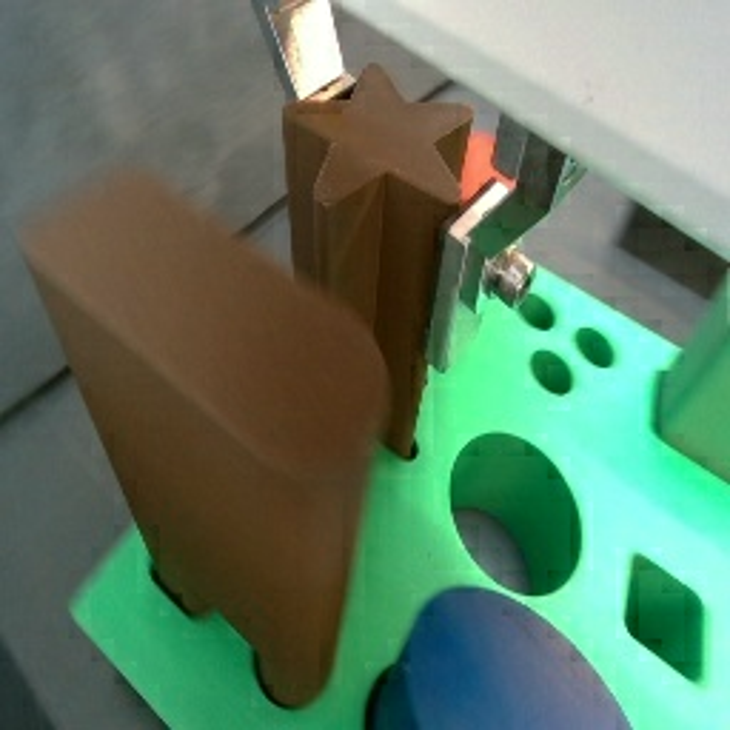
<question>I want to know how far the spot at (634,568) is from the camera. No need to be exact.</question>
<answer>17 cm.</answer>
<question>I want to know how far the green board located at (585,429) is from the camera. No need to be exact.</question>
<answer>20 cm.</answer>
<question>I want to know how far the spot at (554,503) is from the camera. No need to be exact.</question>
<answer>19 cm.</answer>
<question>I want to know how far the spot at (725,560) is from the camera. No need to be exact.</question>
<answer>17 cm.</answer>
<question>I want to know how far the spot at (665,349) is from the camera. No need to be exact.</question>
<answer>23 cm.</answer>
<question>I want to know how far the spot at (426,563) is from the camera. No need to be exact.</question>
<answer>15 cm.</answer>
